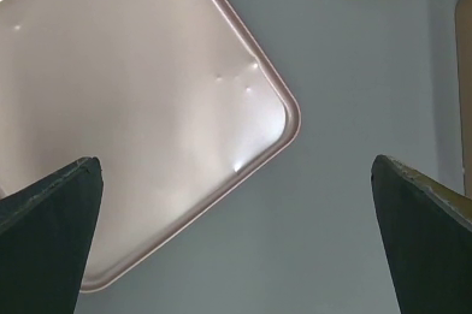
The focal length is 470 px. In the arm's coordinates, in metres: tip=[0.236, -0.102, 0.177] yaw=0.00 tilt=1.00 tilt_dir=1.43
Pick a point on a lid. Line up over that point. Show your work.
Lid: at (100, 89)
Where the gripper would land: (187, 164)
Error right in the picture ≈ -0.056 m
Error up in the picture ≈ 0.048 m
Picture right, in the arm's axes = (cos(yaw), sin(yaw)) = (cos(0.00), sin(0.00)) = (1.000, 0.000)
Picture up, in the arm's axes = (-sin(yaw), cos(yaw)) = (0.000, 1.000)
Move = error right × picture right + error up × picture up = -0.056 × (1.000, 0.000) + 0.048 × (0.000, 1.000) = (-0.056, 0.048) m
Target = tip + move = (0.236, -0.102) + (-0.056, 0.048) = (0.180, -0.054) m
Distance to move = √((-0.056)² + 0.048²) = 0.074 m
Lined up before moving (within 0.02 m)? 0.074 ≥ 0.02, so no
